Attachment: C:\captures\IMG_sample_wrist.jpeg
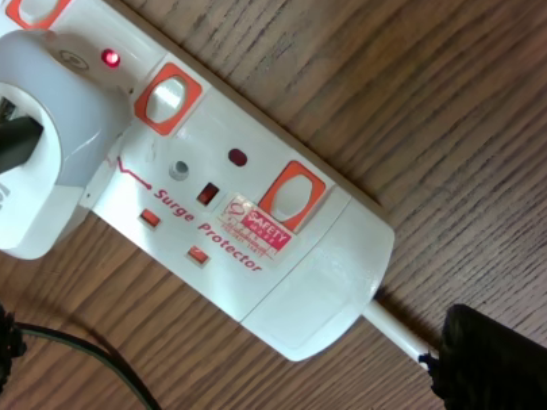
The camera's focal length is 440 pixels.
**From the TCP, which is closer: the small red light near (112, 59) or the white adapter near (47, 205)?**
The white adapter.

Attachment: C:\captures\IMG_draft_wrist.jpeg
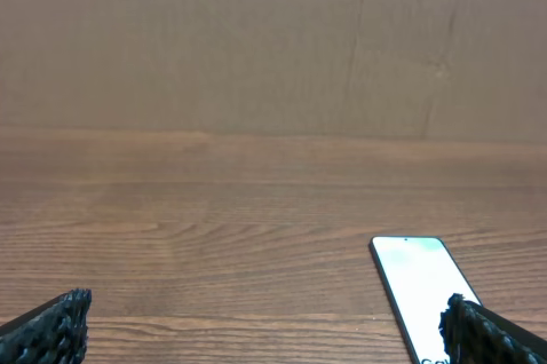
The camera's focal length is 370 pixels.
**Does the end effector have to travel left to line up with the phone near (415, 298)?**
No.

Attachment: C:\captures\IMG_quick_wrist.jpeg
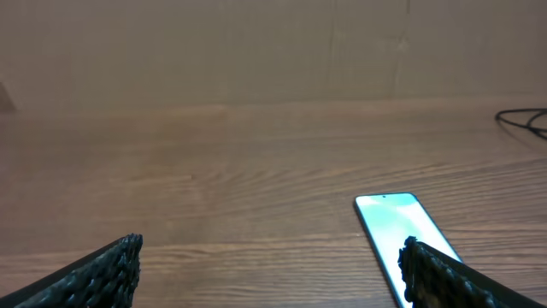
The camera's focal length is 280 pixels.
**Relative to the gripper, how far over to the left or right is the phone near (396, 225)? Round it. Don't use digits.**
Right: thirteen centimetres.

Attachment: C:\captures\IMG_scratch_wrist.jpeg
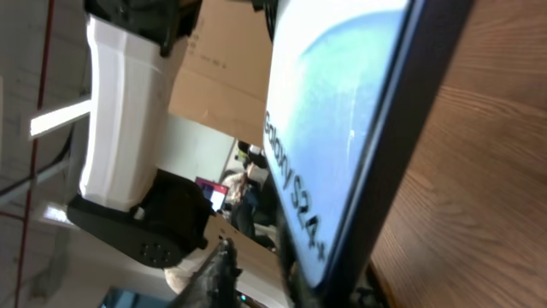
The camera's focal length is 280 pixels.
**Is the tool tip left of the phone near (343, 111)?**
Yes.

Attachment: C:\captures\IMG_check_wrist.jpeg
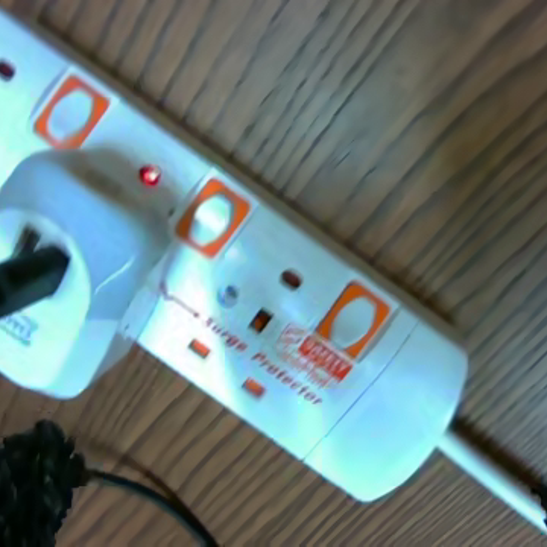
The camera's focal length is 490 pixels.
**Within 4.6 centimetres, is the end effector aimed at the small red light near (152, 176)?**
No.

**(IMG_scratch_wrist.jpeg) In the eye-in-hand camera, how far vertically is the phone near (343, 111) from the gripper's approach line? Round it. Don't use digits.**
Up: six centimetres.

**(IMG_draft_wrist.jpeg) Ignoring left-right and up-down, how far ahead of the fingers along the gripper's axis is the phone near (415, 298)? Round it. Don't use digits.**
Seventeen centimetres.

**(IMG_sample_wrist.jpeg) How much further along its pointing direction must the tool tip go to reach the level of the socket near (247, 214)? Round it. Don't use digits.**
Six centimetres.

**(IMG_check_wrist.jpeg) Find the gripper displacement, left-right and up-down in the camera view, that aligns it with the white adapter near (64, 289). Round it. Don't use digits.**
Left: seven centimetres, up: one centimetre.

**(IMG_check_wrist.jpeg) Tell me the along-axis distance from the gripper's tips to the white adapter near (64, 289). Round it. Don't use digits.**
Four centimetres.

